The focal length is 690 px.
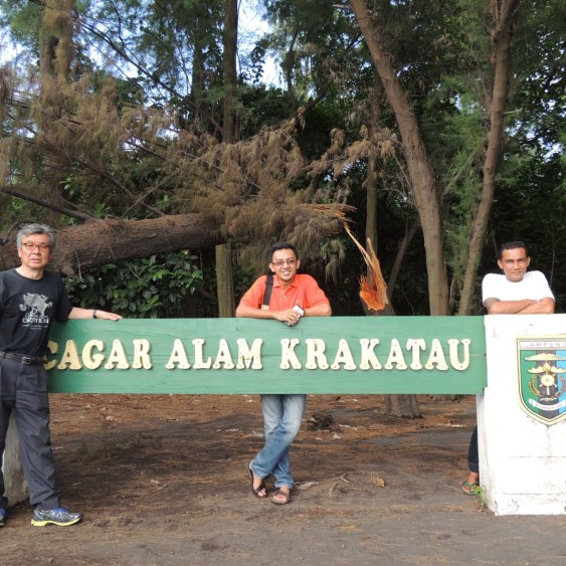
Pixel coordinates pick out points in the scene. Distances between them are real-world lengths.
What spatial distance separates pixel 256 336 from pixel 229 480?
4.06ft

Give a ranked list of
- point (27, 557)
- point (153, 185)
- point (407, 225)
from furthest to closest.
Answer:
point (407, 225) → point (153, 185) → point (27, 557)

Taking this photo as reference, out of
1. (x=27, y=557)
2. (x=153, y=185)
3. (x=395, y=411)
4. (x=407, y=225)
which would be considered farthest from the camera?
(x=407, y=225)

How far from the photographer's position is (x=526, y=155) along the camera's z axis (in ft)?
42.7

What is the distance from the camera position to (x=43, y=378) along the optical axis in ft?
14.4

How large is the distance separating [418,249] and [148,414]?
854 cm

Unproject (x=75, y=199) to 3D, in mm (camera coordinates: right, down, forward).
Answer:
(-3285, -1324, 11016)

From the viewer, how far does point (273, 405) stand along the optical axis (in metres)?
4.63

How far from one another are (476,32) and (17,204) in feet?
22.2

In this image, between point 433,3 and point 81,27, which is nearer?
point 81,27

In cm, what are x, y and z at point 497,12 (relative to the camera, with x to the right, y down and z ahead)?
(272, -344, 876)

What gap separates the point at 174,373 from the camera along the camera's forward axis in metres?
4.61

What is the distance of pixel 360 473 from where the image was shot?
17.3 feet

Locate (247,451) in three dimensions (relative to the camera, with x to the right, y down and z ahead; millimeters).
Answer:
(-312, 1499, 6171)

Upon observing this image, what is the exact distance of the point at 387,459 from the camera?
5786 millimetres

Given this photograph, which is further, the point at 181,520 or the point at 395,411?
the point at 395,411

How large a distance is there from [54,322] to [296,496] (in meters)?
1.98

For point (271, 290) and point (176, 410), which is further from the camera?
point (176, 410)

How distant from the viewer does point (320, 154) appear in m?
13.8

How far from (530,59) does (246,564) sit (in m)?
8.94

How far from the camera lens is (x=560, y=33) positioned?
961cm

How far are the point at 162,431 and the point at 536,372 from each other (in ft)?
14.3

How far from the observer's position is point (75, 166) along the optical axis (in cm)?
856
